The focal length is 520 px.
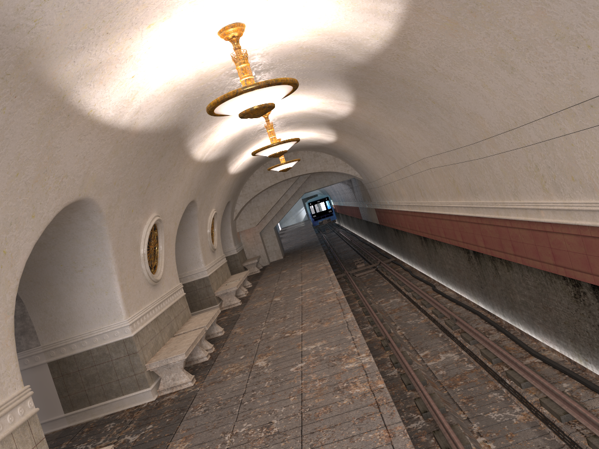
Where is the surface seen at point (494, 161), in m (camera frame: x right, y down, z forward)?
(2.61, -0.85, 6.95)

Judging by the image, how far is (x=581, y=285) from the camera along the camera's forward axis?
604 cm

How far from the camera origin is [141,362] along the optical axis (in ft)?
24.3

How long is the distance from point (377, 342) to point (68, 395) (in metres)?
5.60

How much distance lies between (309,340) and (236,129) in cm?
487

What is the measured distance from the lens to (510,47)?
4.61m

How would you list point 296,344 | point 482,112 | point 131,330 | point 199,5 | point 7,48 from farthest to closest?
point 296,344 → point 131,330 → point 482,112 → point 199,5 → point 7,48

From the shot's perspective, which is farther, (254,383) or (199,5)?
(254,383)

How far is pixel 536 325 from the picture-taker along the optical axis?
7800 millimetres

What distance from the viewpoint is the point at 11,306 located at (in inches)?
183

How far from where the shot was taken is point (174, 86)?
20.4 feet

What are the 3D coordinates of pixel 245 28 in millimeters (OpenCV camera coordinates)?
(-568, -2084, 5510)

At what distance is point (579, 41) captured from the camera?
3869mm

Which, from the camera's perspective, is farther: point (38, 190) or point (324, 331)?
point (324, 331)

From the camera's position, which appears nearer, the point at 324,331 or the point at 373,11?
the point at 373,11

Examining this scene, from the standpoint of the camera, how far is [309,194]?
58920 mm

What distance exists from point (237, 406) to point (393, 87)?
4922mm

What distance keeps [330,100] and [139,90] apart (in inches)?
193

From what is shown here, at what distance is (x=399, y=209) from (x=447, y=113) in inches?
324

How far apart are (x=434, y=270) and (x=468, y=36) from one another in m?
9.48

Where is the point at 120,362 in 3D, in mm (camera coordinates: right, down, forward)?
(-2554, 1977, 7413)

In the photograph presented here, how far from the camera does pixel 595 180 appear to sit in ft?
15.9

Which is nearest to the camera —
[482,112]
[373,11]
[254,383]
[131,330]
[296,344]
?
[373,11]
